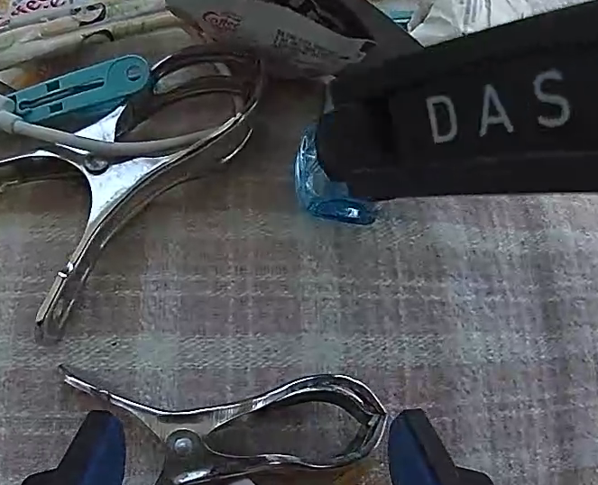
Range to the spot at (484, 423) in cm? 16.0 cm
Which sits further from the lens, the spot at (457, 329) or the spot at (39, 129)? the spot at (457, 329)
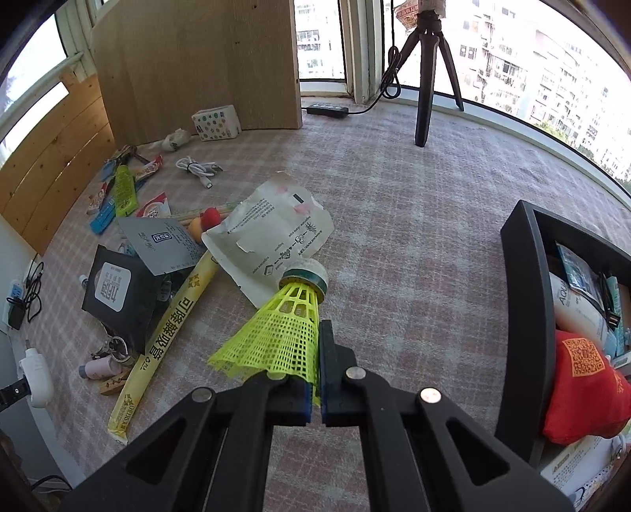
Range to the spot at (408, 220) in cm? 20.7 cm
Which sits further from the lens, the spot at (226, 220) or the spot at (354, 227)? the spot at (354, 227)
